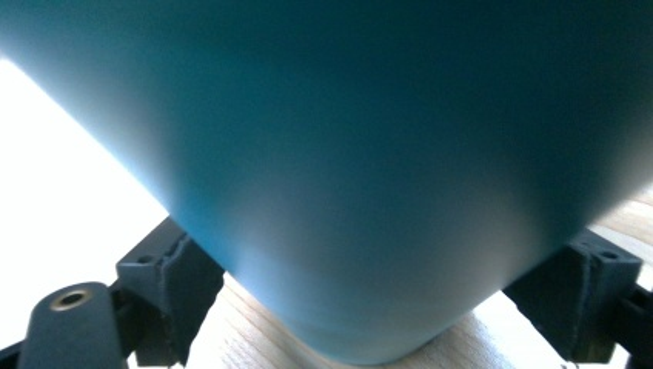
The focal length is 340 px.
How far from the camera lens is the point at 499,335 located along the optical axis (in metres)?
0.119

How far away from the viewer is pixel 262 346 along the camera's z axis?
123 mm

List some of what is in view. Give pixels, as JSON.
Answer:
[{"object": "cup wall", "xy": [370, 169]}]

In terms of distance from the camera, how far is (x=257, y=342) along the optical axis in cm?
12.4

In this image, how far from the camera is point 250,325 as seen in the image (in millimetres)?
128

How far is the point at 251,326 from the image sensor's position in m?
0.127

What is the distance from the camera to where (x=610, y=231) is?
0.142m
